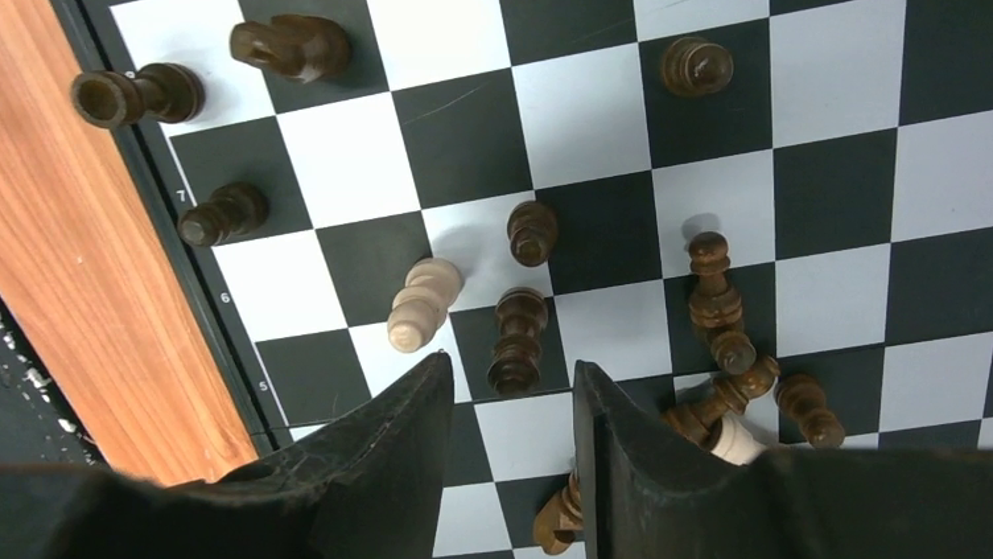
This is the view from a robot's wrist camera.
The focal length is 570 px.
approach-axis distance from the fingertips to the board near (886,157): 6 cm
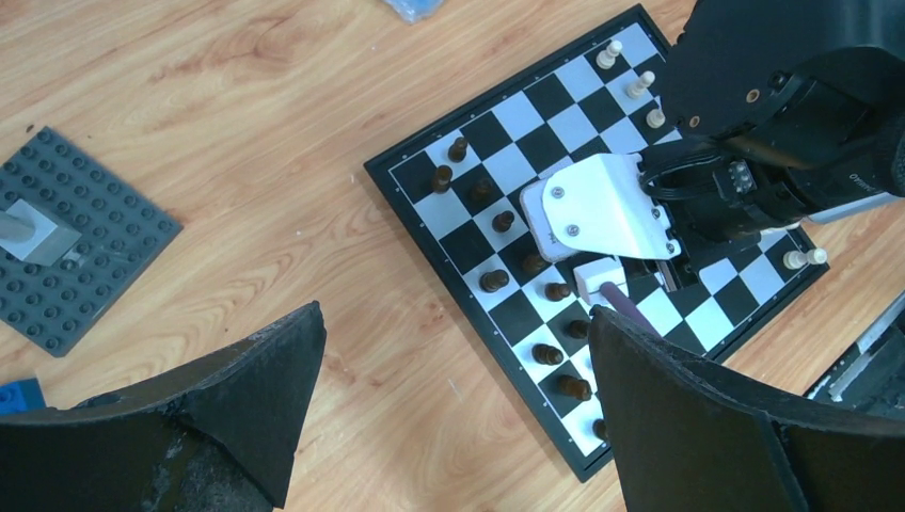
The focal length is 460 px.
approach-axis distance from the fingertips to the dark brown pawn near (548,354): 9 cm
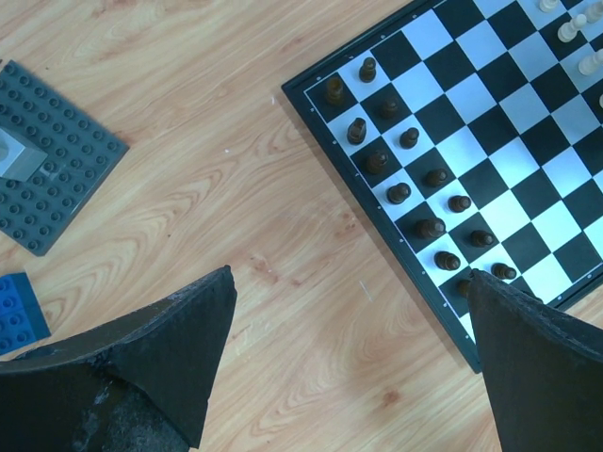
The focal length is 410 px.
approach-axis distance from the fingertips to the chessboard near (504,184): 19 cm
